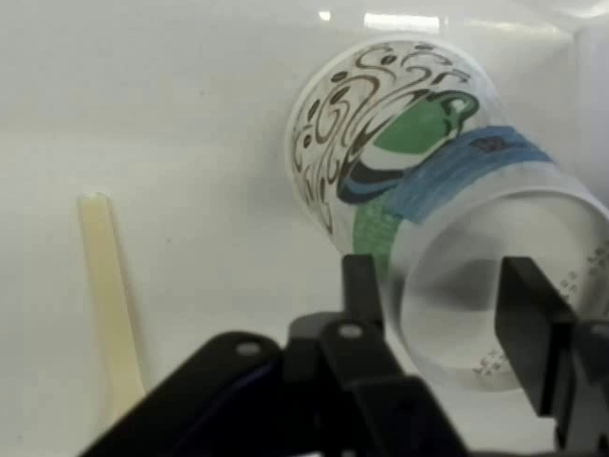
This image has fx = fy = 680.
The camera is separated from the point at 52,143 by 0.250 m.
The camera is separated from the cup at 414,131 by 0.185 m.
In camera coordinates, the point at 206,419 has a depth of 0.101 m.
The point at 9,141 lies at roughly 0.247 m from the camera.
The point at 568,151 is at a depth of 0.281 m.
Relative to the camera, the point at 231,75 sits at a depth of 0.248 m.
